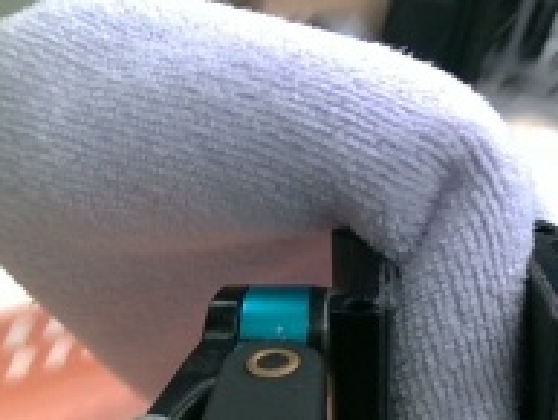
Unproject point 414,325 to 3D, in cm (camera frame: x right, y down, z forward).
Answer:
(1.8, 1.5, 8.2)

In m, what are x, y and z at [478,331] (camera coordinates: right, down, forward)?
(0.027, 0.016, 0.081)

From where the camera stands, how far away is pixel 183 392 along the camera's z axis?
0.242ft

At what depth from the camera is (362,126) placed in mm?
84

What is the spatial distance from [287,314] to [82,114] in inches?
1.67

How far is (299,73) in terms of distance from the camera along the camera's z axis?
0.09m

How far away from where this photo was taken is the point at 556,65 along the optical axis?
3.90m

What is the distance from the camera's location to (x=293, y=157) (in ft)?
0.28

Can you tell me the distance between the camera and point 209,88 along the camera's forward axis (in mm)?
91

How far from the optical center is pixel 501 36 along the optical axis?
12.493 ft

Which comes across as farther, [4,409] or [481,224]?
[4,409]

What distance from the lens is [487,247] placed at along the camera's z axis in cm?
8.2

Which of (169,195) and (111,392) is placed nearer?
(169,195)

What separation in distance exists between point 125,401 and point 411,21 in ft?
10.38

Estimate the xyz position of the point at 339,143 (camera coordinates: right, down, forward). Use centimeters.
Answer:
(0.8, -0.9, 8.5)

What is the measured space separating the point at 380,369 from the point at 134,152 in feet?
0.15

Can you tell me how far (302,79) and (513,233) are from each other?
1.42 inches

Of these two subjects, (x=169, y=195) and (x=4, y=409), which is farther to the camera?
(x=4, y=409)

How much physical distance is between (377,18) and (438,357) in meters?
3.44

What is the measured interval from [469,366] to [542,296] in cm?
1.3

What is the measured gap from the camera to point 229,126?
90 millimetres
